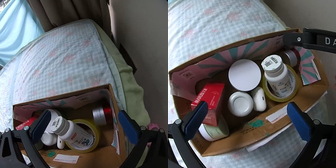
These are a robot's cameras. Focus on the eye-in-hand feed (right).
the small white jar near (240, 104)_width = 5.3 cm
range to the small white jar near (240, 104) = 18.6 cm
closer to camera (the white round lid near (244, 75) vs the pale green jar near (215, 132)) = The pale green jar
